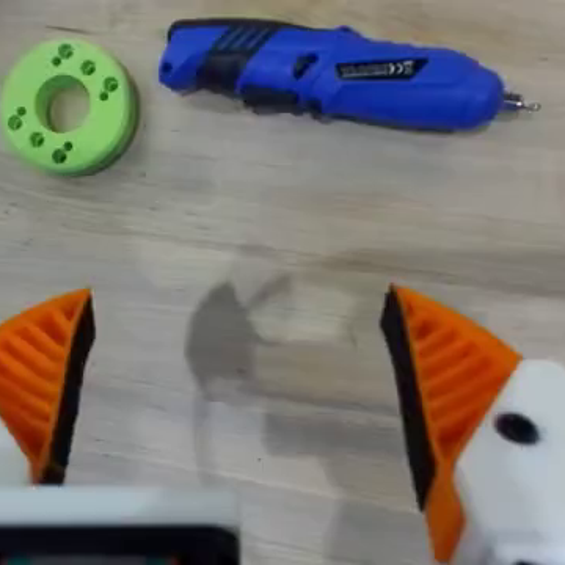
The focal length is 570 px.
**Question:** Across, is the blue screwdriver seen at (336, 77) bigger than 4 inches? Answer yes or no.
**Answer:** no

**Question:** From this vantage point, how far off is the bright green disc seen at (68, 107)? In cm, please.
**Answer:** 39.1 centimetres

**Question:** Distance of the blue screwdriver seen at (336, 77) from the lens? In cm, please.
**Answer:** 33.0 centimetres

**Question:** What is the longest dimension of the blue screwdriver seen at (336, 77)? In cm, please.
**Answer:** 21.8 centimetres

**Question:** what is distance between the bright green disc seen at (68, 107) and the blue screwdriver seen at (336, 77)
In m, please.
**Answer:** 0.182 metres

